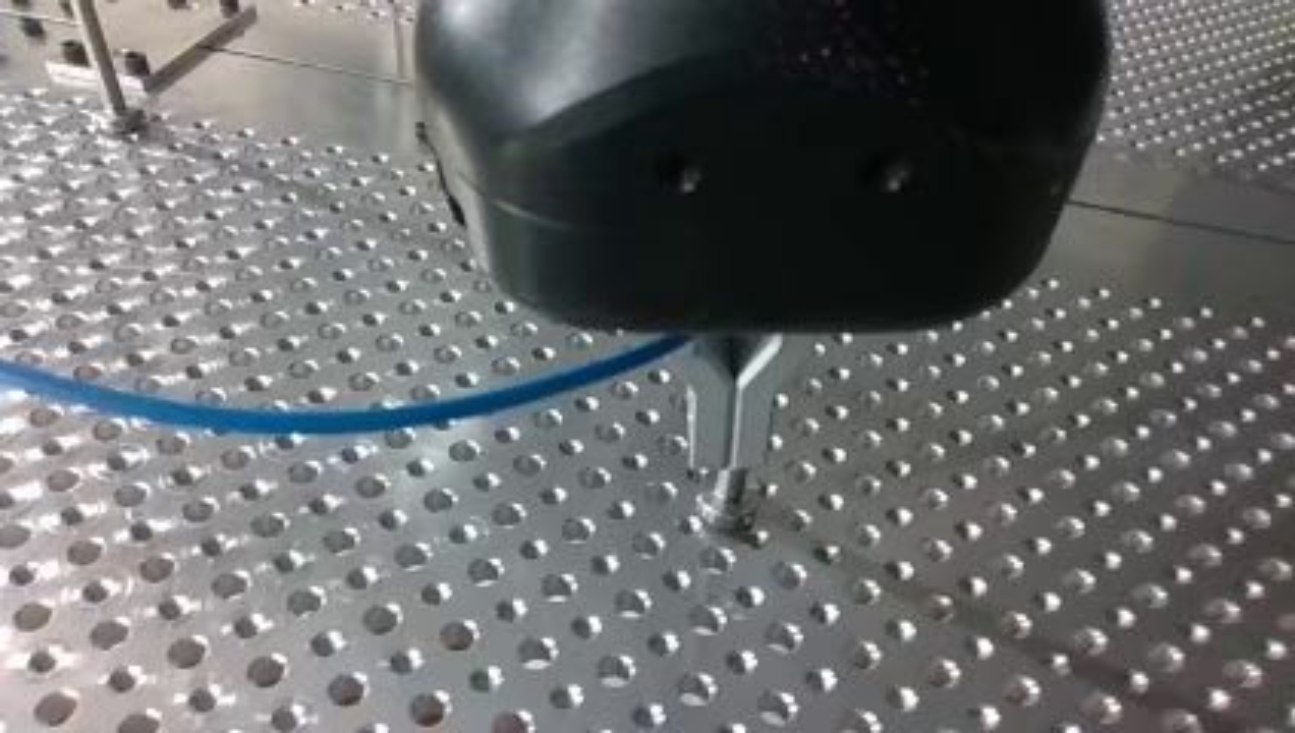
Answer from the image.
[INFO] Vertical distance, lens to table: 8 inches
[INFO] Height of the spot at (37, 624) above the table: 0 inches
